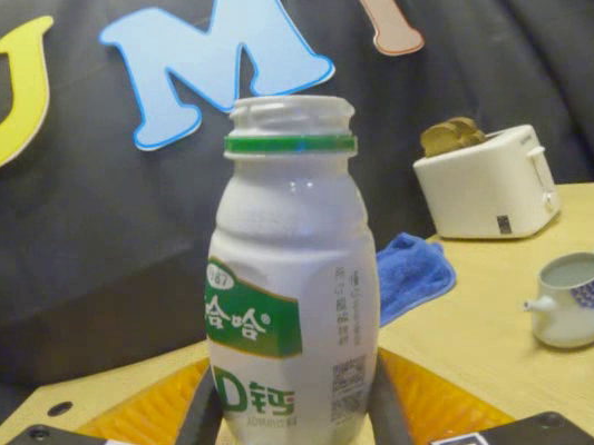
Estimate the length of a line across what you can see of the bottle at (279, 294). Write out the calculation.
Physical span ≈ 5.0 cm
Edge pixels: (205, 294), (378, 294)
Span in pixels = 378 − 205 = 173 px
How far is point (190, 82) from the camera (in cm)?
57.3
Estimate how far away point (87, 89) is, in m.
0.543
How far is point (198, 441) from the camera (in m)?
0.081
